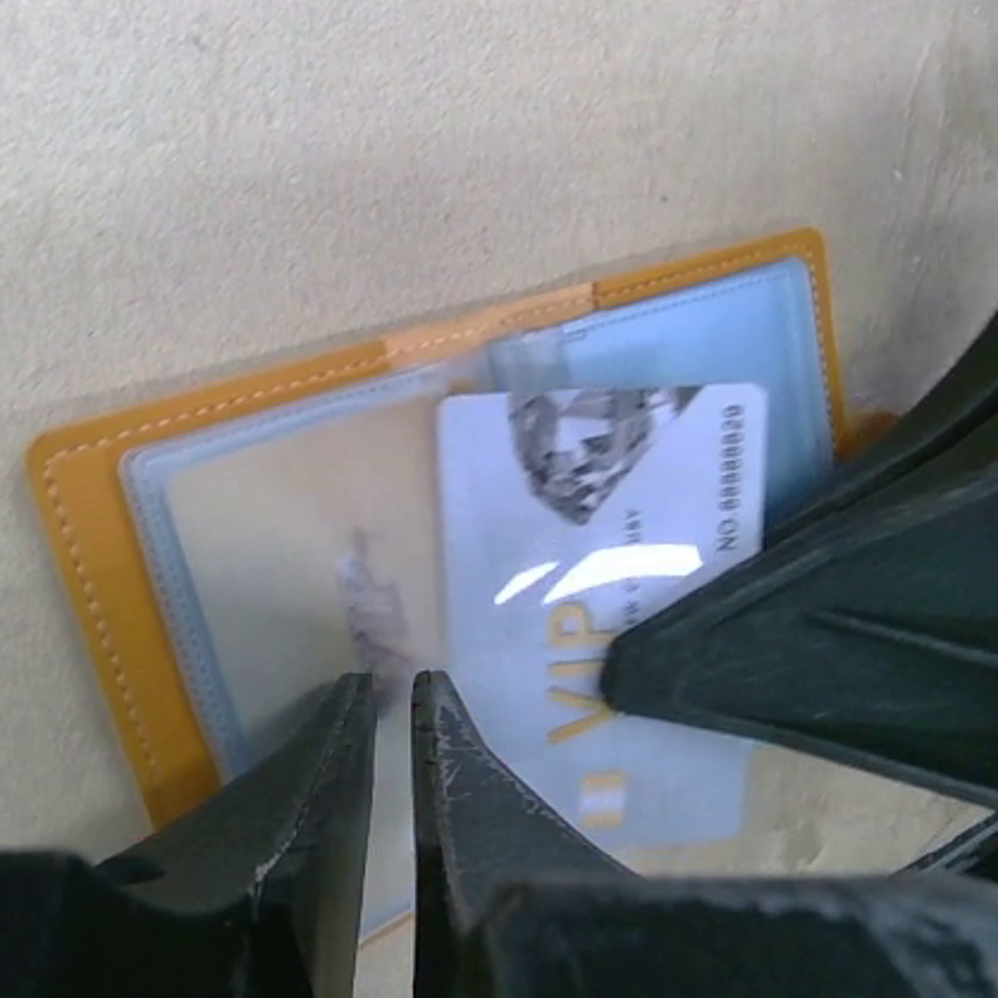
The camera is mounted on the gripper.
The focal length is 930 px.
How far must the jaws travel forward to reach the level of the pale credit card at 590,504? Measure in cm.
2.8 centimeters
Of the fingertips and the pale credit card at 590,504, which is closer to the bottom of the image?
the fingertips
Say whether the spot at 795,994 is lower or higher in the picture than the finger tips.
lower
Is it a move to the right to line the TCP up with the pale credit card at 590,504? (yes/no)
yes
